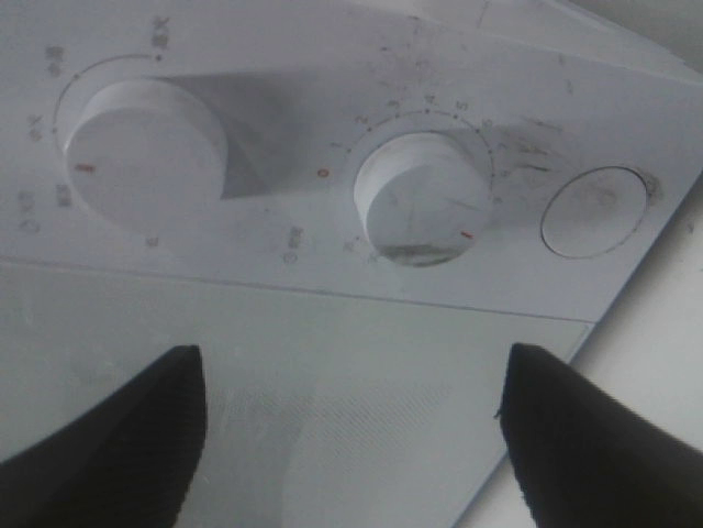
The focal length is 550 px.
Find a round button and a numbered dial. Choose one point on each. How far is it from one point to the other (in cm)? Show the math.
Round button: at (593, 211), depth ≈ 18.1 cm
Numbered dial: at (423, 198), depth ≈ 14.8 cm
Offset across the image ≈ 6.0 cm
Depth offset = 18.1 - 14.8 = 3.3 cm
Distance = √(offset across the image² + depth offset²) = √(6.0² + 3.3²) = 6.8 cm
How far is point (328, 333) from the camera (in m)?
0.198
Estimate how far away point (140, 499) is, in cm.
8.7
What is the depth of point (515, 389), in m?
0.112
